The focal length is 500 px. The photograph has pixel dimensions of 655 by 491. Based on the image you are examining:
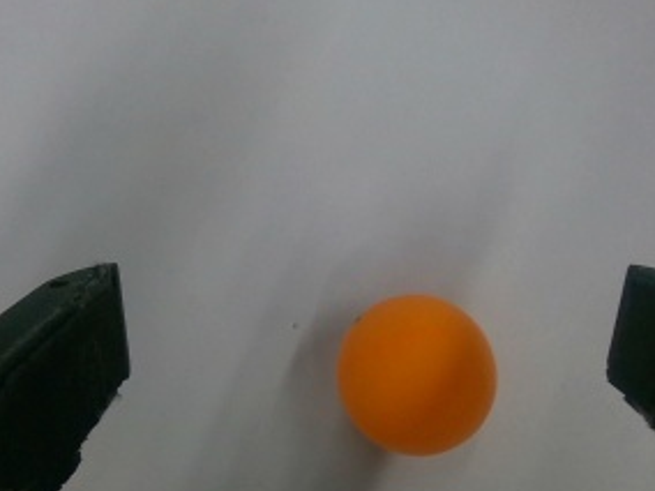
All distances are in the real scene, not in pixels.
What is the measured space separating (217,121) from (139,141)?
0.03 metres

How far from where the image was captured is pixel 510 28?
17.0 centimetres

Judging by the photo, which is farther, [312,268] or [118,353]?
[312,268]

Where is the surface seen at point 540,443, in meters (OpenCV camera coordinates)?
(0.064, 0.060, 0.150)

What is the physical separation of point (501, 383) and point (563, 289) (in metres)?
0.04

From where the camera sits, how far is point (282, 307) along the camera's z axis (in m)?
0.16

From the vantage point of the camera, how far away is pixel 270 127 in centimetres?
16.6

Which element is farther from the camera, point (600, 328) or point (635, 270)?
point (600, 328)

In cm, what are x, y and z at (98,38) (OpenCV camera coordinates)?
(-8.0, -7.2, 17.2)

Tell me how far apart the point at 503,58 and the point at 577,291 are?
8.0 centimetres

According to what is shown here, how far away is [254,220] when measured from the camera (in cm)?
16.2

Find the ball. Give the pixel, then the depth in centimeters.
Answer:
(416,374), 11.6 centimeters

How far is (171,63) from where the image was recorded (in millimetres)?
171

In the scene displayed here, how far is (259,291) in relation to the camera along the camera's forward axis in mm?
159

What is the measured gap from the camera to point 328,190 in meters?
0.16

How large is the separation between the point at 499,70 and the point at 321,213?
7.7cm

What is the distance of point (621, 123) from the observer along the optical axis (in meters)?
0.17
